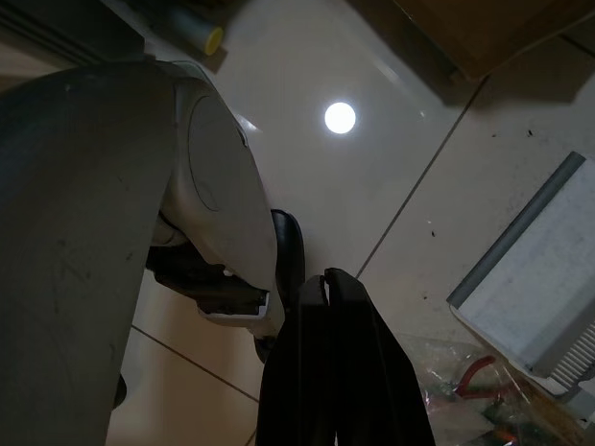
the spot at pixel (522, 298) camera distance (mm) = 413
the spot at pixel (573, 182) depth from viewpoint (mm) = 425
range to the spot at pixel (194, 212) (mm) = 170
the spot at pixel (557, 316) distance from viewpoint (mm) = 404
